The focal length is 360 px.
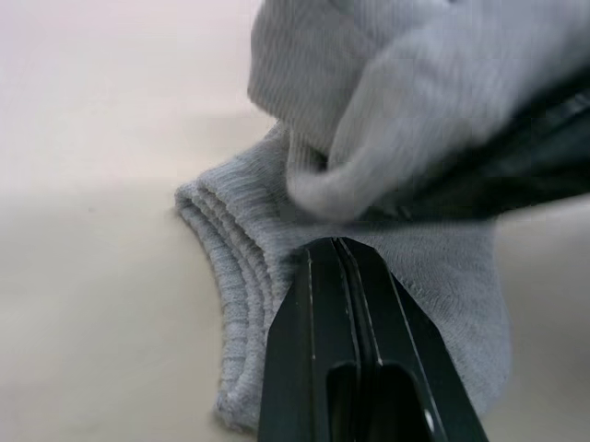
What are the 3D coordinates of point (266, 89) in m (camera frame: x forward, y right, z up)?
(0.069, -0.005, 0.025)

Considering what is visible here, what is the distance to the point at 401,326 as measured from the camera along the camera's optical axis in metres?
0.06

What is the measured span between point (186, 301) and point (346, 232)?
0.04m

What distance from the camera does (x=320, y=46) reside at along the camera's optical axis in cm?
6.4

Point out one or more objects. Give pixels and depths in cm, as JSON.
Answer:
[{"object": "ribbed grey socks", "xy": [266, 266], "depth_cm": 9.0}]

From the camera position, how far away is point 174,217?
0.10 m

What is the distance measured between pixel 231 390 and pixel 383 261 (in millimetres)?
41

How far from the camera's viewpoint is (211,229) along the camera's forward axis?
10.0cm

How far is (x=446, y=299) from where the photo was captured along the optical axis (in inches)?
3.69

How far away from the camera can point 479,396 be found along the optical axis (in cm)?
8.1

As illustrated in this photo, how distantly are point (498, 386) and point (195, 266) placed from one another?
0.258 ft

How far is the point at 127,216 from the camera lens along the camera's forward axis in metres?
0.10

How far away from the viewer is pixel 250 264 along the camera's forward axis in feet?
0.30

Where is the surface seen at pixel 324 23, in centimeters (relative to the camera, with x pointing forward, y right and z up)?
(6.2, 0.5, 3.4)

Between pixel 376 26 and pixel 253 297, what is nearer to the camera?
pixel 376 26

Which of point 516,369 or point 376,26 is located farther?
point 516,369

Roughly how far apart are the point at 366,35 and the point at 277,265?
5.2 cm
